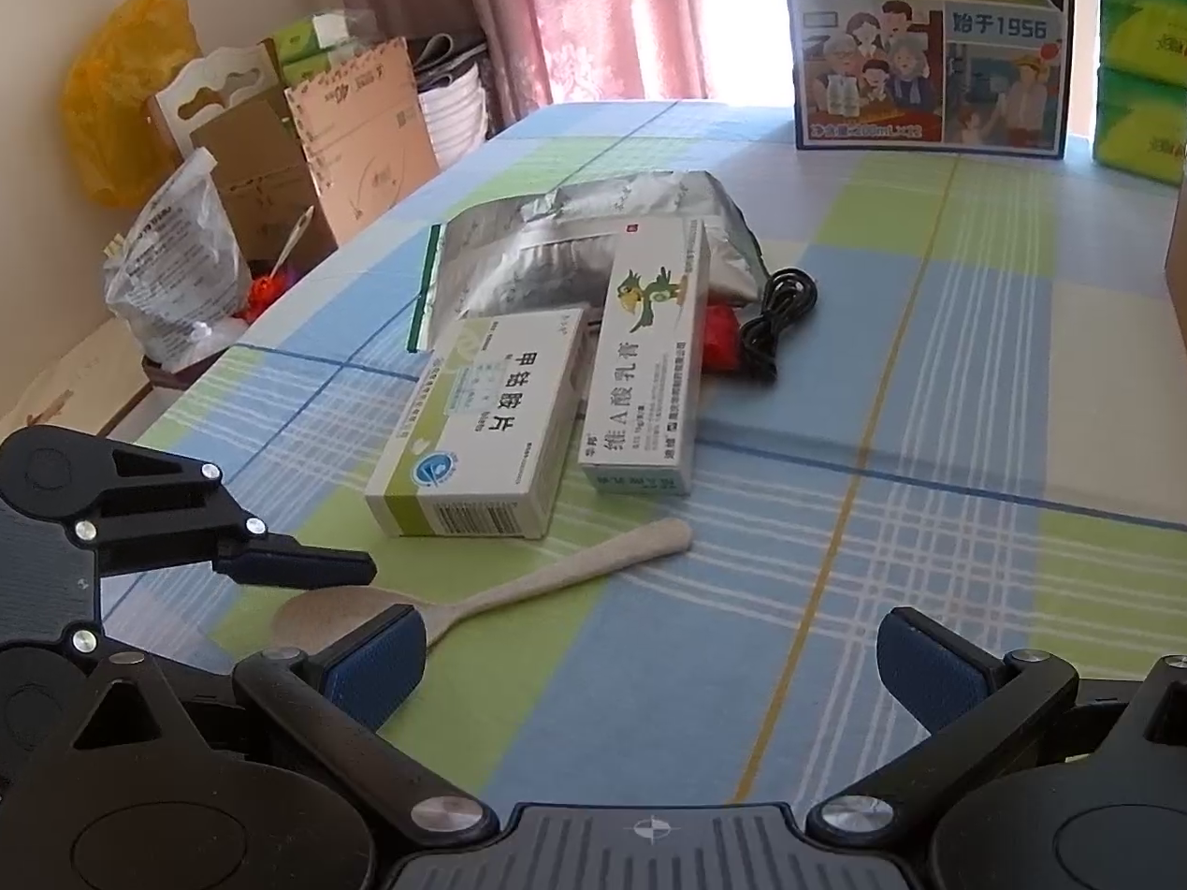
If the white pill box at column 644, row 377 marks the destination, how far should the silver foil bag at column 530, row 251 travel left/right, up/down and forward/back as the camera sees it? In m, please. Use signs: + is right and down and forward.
0.059, 0.072, -0.072
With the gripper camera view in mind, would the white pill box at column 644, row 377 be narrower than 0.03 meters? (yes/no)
no
